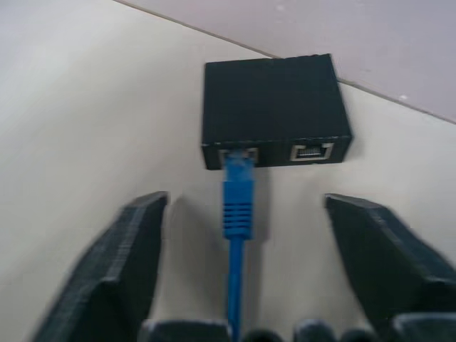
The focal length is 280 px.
grip width for the small black box at (278, 107): 0.05 m
the small black box at (278, 107) depth: 0.11 m
